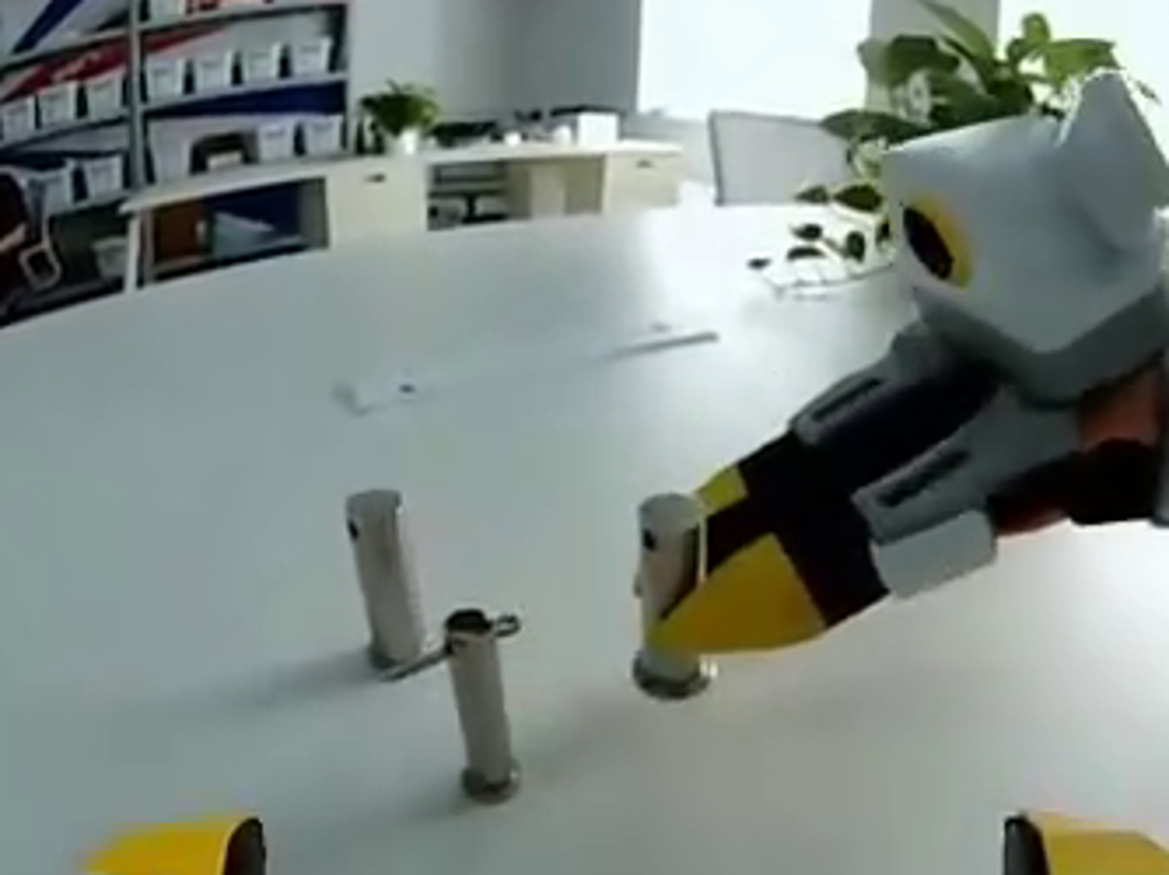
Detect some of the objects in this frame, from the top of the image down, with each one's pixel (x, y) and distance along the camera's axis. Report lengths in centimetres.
- white storage bin: [211, 71]; 369.5 cm
- white storage bin: [166, 75]; 354.8 cm
- green potted plant: [953, 75]; 67.7 cm
- white storage bin: [106, 92]; 340.4 cm
- green potted plant: [400, 113]; 280.9 cm
- white storage bin: [274, 141]; 410.1 cm
- white storage bin: [169, 148]; 381.4 cm
- white mesh chair: [757, 159]; 162.5 cm
- white storage bin: [99, 176]; 362.7 cm

